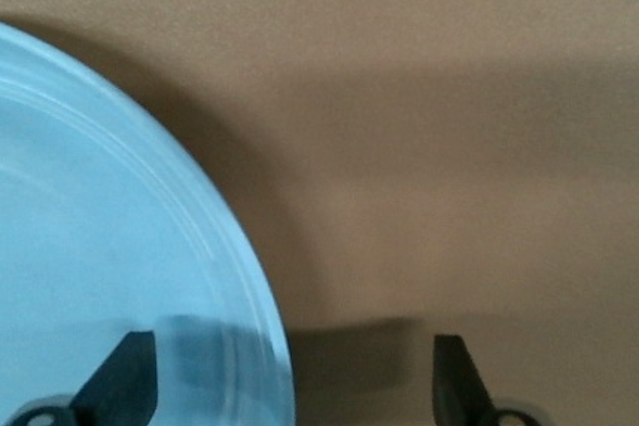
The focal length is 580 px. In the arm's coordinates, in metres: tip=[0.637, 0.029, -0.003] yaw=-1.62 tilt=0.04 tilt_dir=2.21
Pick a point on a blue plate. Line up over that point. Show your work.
Blue plate: pixel (5, 233)
Spot straight below the gripper: (299, 356)
Offset right in the picture ≈ -0.078 m
Offset up in the picture ≈ 0.038 m
Picture right, in the arm's axes = (cos(yaw), sin(yaw)) = (cos(-1.62), sin(-1.62)) = (-0.049, -0.999)
Picture up, in the arm's axes = (-sin(yaw), cos(yaw)) = (0.999, -0.049)
Move = offset right × picture right + offset up × picture up = -0.078 × (-0.049, -0.999) + 0.038 × (0.999, -0.049) = (0.042, 0.076) m
Goal = tip + move = (0.637, 0.029) + (0.042, 0.076) = (0.679, 0.105) m
Distance to move = √(0.042² + 0.076²) = 0.087 m
Lined up already (within 0.02 m)? 0.087 ≥ 0.02, so no
